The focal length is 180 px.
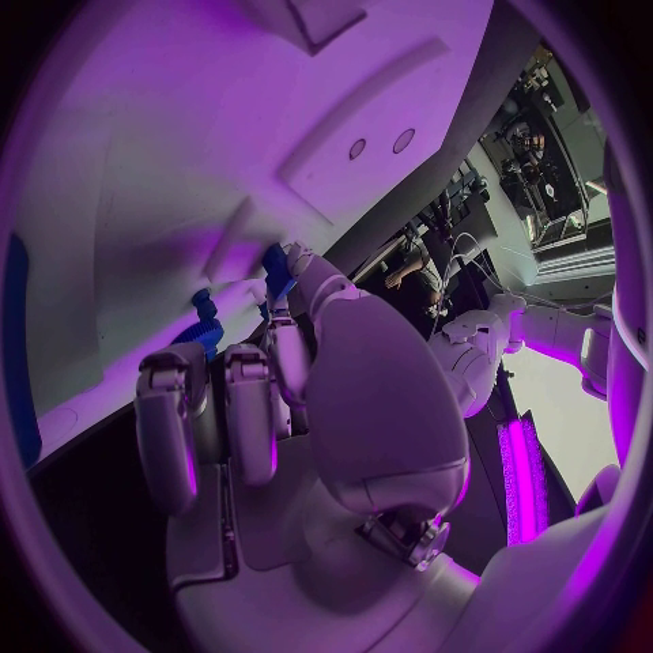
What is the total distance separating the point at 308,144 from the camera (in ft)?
0.239

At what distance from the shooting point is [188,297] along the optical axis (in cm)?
10.3

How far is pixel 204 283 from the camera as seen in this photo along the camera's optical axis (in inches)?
4.23

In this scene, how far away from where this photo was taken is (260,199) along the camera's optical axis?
3.30 inches

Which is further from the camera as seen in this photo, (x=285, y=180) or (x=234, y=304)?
(x=234, y=304)

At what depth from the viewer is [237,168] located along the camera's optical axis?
61 mm

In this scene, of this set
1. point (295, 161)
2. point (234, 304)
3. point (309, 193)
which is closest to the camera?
point (295, 161)

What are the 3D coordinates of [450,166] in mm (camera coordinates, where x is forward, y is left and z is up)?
(267, -266, 263)

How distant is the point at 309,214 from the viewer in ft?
0.420

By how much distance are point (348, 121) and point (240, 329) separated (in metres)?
0.242

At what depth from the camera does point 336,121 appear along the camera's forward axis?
2.62 inches

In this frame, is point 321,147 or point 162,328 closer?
point 321,147

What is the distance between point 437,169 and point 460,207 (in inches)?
47.66

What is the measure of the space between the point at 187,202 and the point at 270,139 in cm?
4.0

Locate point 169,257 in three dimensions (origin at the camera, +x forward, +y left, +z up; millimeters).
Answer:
(68, 73, 26)

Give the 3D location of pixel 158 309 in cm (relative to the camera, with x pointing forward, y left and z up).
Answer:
(8.6, 9.9, 0.8)

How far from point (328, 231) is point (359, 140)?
3.91 inches

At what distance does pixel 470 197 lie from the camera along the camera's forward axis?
96.8 cm

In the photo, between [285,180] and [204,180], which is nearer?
[204,180]

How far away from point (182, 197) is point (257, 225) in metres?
0.044

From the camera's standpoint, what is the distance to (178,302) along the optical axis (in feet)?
0.325

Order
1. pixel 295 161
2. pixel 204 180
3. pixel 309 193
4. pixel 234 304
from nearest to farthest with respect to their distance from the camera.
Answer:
pixel 204 180 → pixel 295 161 → pixel 309 193 → pixel 234 304

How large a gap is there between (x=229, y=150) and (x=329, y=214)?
10.0 cm
